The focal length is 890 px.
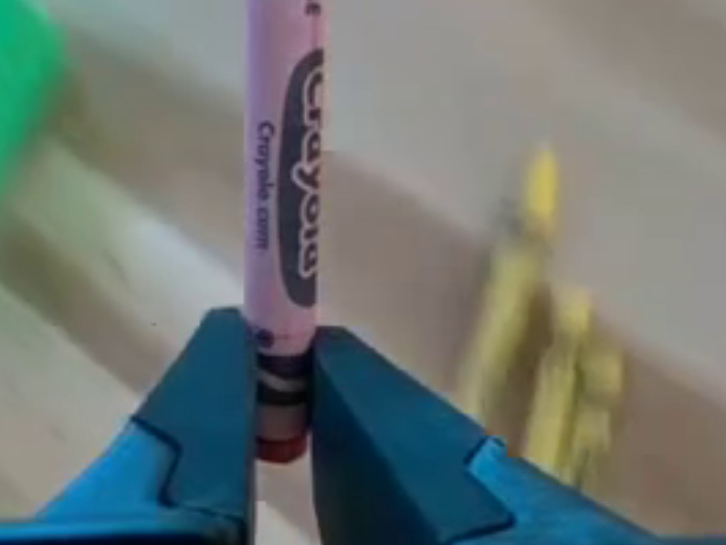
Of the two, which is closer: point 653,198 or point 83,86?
point 653,198

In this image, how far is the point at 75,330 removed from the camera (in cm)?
25.1

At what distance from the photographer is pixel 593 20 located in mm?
225

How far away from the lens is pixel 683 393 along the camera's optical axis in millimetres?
221

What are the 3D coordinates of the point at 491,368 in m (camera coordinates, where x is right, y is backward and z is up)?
(0.030, -0.227, -0.023)

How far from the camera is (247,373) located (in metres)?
0.088

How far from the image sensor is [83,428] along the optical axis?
0.250 m

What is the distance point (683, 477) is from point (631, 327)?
3.5 centimetres

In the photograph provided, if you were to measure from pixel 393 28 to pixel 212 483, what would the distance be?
0.615 feet

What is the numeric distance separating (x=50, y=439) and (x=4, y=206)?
0.071 m

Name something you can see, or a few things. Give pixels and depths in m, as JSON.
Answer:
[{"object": "red crayon", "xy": [283, 72], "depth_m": 0.090}]

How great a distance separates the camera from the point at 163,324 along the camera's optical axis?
9.68 inches

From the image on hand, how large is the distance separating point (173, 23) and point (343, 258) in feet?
0.275

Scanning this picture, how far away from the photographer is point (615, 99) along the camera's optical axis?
0.736 ft

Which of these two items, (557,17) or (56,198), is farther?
(56,198)

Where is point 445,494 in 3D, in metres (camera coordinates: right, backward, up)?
(0.006, -0.069, -0.016)

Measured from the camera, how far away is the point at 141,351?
247mm
